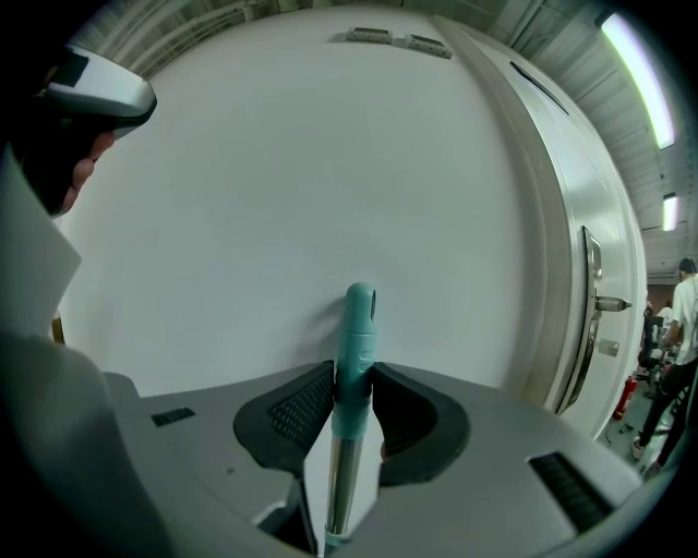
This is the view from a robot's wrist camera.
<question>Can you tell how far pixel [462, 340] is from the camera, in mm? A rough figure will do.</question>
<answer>Close to 116 millimetres.</answer>
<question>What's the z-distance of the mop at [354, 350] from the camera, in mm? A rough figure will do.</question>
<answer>96 millimetres from the camera.</answer>
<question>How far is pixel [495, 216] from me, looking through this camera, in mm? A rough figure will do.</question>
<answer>The depth is 119 millimetres.</answer>
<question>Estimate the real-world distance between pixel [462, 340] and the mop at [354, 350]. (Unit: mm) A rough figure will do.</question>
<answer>About 91 millimetres.</answer>
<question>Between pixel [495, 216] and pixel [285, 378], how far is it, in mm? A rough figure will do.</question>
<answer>approx 205 millimetres</answer>
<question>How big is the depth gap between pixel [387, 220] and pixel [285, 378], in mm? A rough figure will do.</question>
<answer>43 millimetres more distance.</answer>
